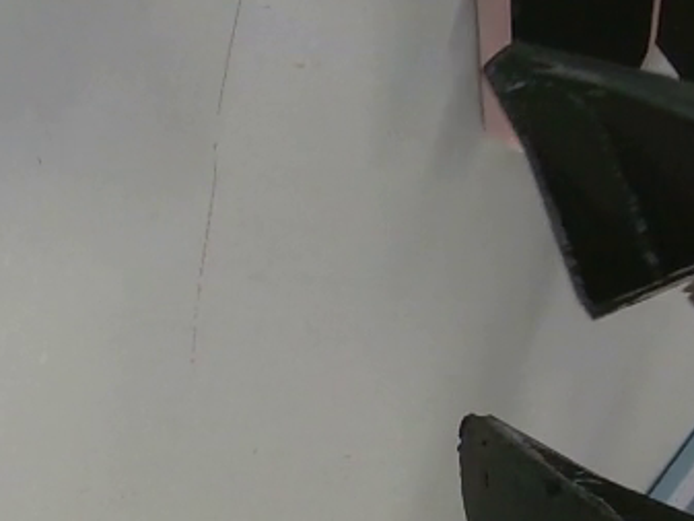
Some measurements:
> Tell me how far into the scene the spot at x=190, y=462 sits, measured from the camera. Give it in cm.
24.8 centimetres
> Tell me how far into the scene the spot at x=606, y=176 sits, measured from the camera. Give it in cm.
22.7 centimetres
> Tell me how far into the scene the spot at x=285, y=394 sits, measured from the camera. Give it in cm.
26.5 centimetres
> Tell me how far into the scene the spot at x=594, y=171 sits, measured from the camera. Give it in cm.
22.9 centimetres
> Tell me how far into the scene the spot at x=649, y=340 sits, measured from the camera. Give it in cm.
43.6 centimetres
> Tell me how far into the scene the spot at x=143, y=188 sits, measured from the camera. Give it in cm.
19.9 centimetres
